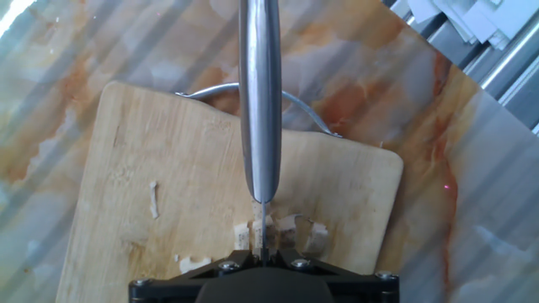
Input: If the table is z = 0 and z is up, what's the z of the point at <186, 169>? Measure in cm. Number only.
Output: 1.7
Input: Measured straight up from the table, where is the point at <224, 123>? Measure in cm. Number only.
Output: 1.7
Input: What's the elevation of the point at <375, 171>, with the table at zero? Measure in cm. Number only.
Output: 1.8
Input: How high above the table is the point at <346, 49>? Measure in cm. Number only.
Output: 0.0
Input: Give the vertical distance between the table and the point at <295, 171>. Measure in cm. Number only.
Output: 1.8
